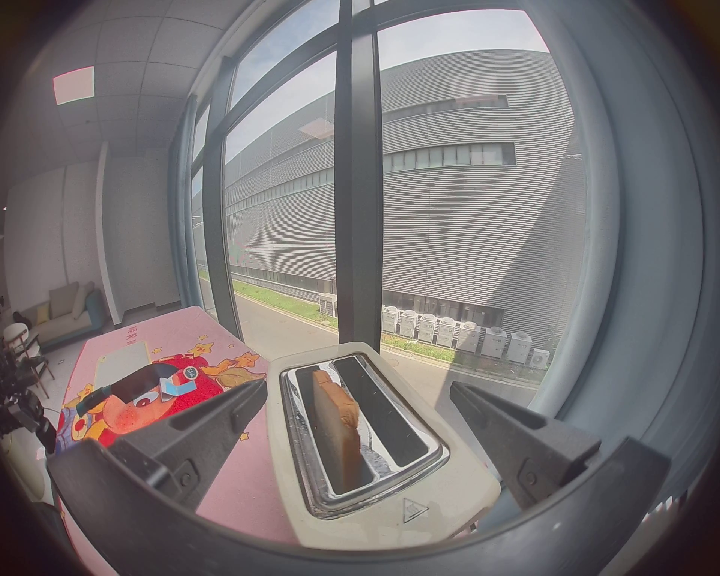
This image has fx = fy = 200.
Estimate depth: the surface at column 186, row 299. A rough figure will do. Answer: 172 centimetres
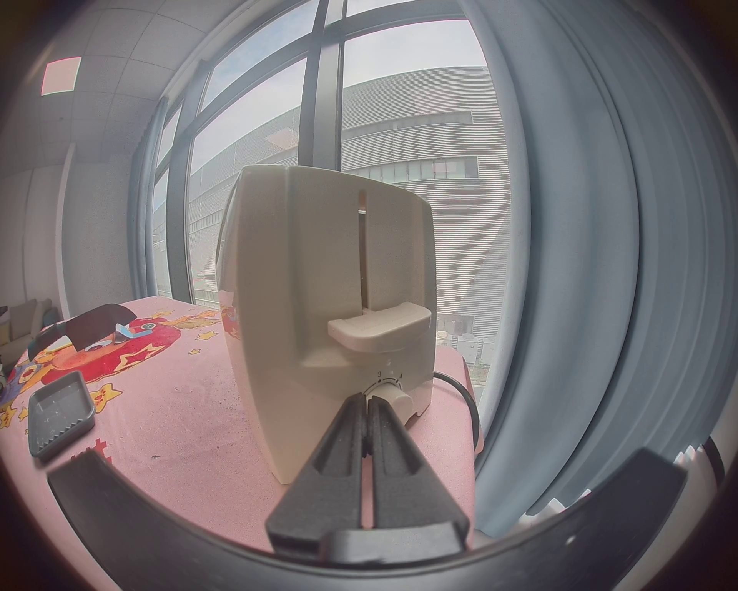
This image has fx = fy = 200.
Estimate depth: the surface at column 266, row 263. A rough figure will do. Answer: 7 centimetres
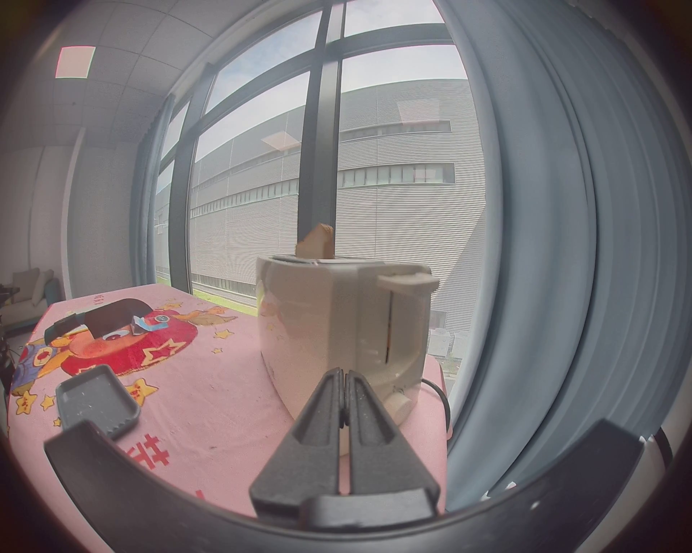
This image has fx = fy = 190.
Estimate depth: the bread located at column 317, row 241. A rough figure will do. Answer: 19 centimetres
